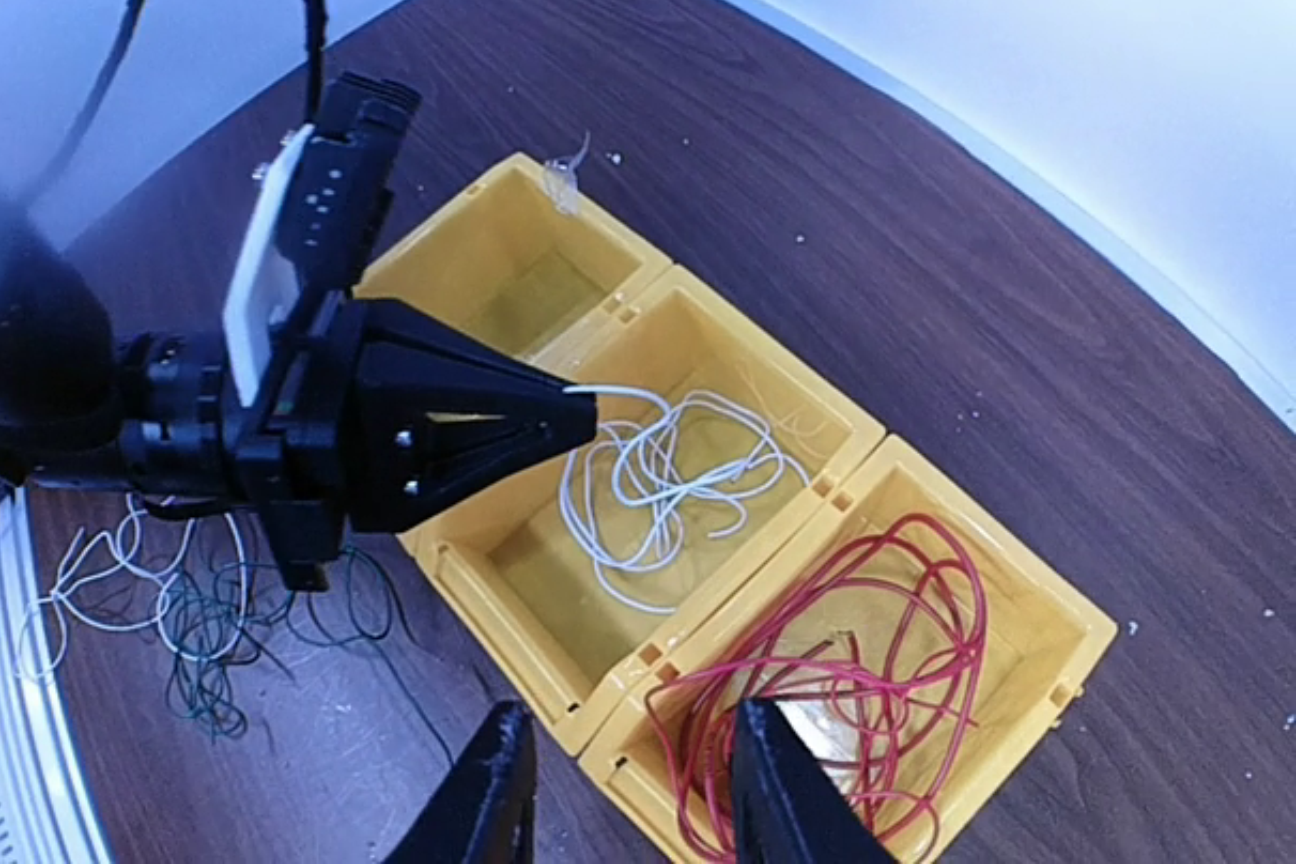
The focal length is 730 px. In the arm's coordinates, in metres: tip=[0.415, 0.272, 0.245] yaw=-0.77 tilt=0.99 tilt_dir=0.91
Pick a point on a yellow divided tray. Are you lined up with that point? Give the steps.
Yellow divided tray: at (1046, 634)
Going straight down, the gripper lands at: (719, 750)
Offset right in the picture ≈ 0.136 m
Offset up in the picture ≈ 0.028 m
Picture right, in the arm's axes = (cos(yaw), sin(yaw)) = (cos(-0.77), sin(-0.77)) = (0.718, -0.696)
Picture up, in the arm's axes = (-sin(yaw), cos(yaw)) = (0.696, 0.718)
Move = offset right × picture right + offset up × picture up = 0.136 × (0.718, -0.696) + 0.028 × (0.696, 0.718) = (0.117, -0.075) m
Target = tip + move = (0.415, 0.272) + (0.117, -0.075) = (0.532, 0.197) m
Distance to move = √(0.117² + (-0.075)²) = 0.139 m
Lined up (within 0.02 m)? 0.139 ≥ 0.02, so no
